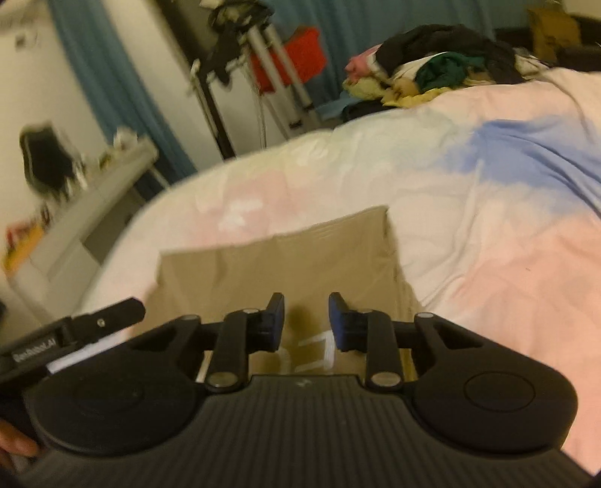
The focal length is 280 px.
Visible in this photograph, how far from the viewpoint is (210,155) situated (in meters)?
1.70

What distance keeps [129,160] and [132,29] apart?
0.86 m

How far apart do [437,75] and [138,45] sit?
5.424 ft

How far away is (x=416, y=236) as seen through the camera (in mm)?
249

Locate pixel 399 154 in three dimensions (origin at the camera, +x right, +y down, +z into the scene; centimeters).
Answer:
(12.9, -10.9, 35.6)

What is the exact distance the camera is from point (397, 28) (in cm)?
102.9

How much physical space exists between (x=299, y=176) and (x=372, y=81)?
33.64 inches

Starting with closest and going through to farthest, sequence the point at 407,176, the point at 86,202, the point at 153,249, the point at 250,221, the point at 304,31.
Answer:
the point at 407,176, the point at 250,221, the point at 153,249, the point at 304,31, the point at 86,202

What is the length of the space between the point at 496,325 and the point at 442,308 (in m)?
0.04

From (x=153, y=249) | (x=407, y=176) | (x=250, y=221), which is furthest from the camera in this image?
(x=153, y=249)

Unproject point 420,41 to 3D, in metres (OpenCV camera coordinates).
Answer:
(0.419, -0.700, 0.777)

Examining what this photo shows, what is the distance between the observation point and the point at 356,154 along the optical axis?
0.40 meters

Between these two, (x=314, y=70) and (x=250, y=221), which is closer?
(x=250, y=221)

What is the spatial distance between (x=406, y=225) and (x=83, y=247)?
1279 millimetres

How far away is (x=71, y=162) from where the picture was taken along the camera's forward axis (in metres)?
1.19

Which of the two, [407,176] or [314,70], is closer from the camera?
[407,176]

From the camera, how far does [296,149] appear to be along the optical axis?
497mm

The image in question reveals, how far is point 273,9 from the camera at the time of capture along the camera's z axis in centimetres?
100.2

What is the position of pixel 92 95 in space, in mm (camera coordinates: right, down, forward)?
(-1419, -930, 1287)

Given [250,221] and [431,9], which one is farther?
[431,9]

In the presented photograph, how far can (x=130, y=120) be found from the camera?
1430 millimetres

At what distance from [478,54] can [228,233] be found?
107.7 centimetres

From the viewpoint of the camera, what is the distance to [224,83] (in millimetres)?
1344
